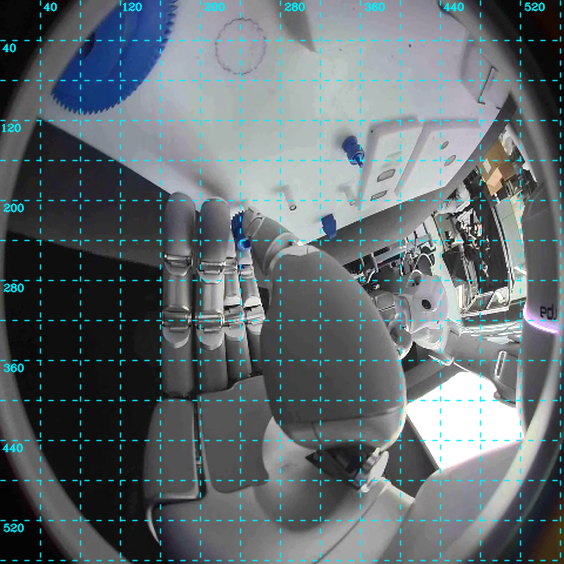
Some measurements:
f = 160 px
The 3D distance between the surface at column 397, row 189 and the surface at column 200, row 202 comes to 24.9 centimeters.
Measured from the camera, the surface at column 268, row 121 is 7.8 centimeters away.
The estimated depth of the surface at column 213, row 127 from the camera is 6.9 centimeters.
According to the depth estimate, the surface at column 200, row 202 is 11.8 centimeters from the camera.
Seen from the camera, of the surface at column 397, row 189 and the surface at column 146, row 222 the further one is the surface at column 397, row 189.
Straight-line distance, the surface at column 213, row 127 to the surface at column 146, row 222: 10.0 centimeters.
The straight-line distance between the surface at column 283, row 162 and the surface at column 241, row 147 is 3.7 centimeters.
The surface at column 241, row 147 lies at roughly 8.9 centimeters from the camera.
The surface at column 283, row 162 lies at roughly 11.1 centimeters from the camera.
